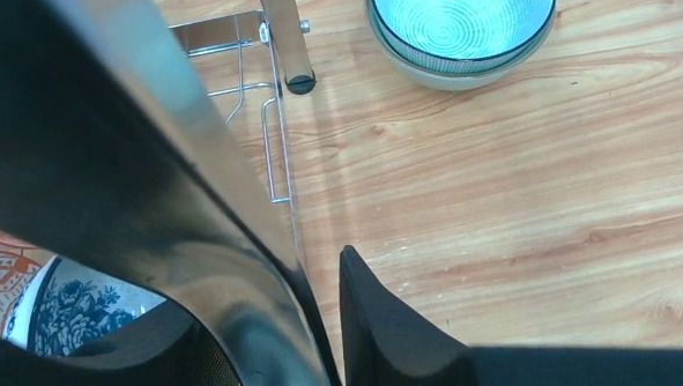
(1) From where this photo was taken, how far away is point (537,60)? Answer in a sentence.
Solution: It's roughly 14.8 inches from the lens.
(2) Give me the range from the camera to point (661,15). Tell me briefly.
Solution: 15.1 inches.
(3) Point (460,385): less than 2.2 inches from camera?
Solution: yep
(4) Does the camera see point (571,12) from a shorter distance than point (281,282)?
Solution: nope
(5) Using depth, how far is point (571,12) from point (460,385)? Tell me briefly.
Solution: About 16.5 inches.
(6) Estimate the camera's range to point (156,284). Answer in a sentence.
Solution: I'd say 2.5 inches.
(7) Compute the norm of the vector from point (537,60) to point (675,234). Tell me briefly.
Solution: ~5.9 inches
